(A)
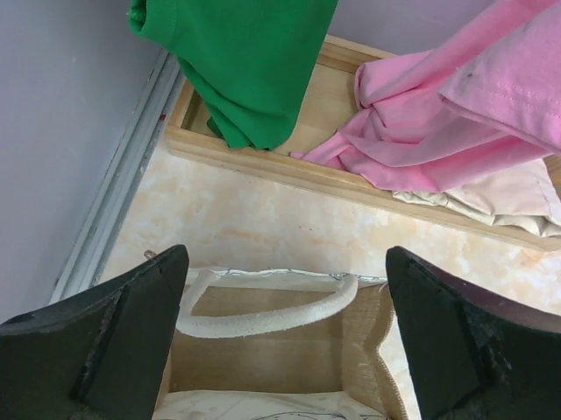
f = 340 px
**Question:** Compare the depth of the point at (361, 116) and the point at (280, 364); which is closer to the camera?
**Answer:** Looks like the point at (280, 364).

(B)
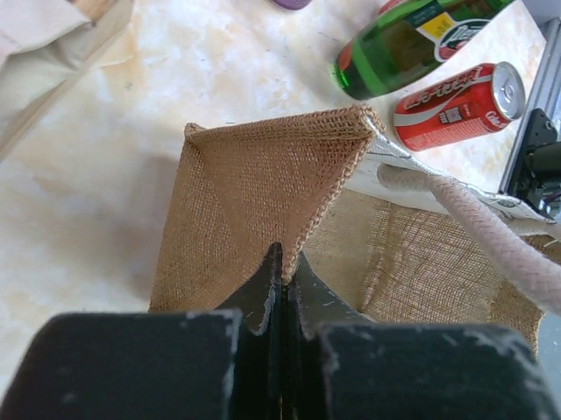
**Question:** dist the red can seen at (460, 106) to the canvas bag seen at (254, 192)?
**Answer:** They're about 25.4 cm apart.

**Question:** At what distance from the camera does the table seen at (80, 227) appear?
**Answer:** Approximately 23.4 cm.

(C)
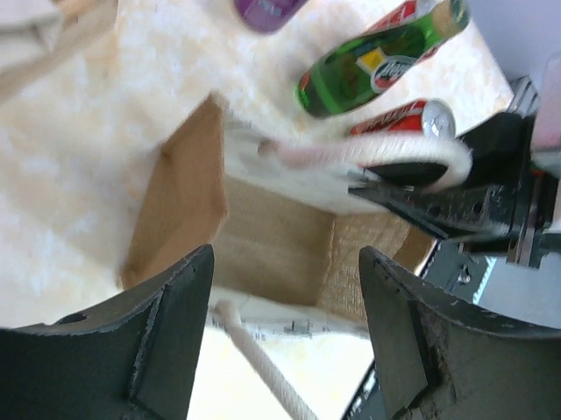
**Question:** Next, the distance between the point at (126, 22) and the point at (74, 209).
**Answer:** 17.8 cm or so.

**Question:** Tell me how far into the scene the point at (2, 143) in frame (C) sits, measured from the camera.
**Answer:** Maybe 26.2 cm.

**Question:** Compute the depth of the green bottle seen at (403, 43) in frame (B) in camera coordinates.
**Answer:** I'd estimate 28.2 cm.

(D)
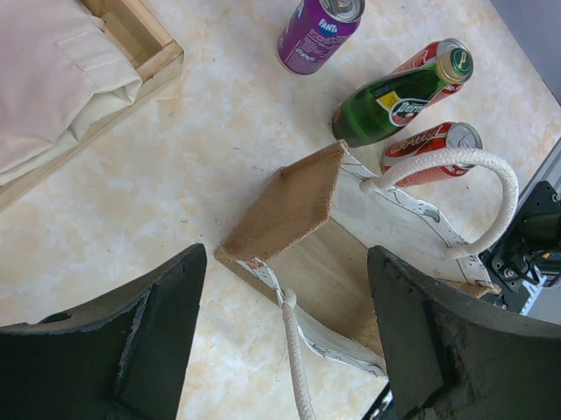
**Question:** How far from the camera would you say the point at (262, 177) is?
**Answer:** That's 41.8 cm.

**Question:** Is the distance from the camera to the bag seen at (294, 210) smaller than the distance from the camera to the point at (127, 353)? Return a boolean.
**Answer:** False

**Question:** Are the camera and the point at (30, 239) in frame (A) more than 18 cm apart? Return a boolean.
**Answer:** True

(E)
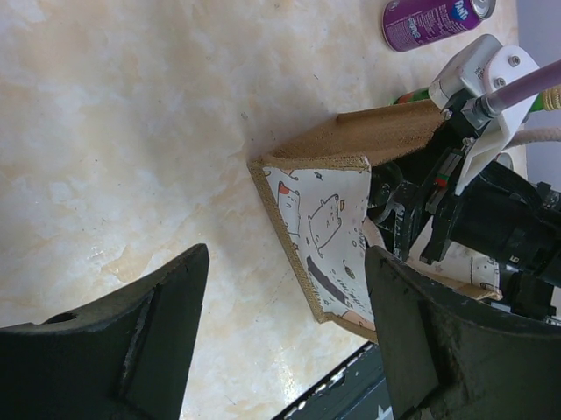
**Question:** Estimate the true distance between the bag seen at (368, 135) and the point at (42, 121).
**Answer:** approx 27.2 cm

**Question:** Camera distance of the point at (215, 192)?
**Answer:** I'd estimate 33.3 cm.

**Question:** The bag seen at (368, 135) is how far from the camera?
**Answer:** The camera is 33.0 cm from the bag seen at (368, 135).

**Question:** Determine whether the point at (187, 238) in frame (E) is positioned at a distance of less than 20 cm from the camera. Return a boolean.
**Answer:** False

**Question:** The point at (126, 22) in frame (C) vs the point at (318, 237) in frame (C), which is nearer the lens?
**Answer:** The point at (126, 22) in frame (C) is nearer.

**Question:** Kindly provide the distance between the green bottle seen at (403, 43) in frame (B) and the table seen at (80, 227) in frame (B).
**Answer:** 28.7 cm

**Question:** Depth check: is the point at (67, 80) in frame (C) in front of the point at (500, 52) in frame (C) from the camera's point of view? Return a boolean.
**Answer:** True

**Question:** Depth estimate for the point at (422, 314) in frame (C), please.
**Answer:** Depth: 8.0 cm.

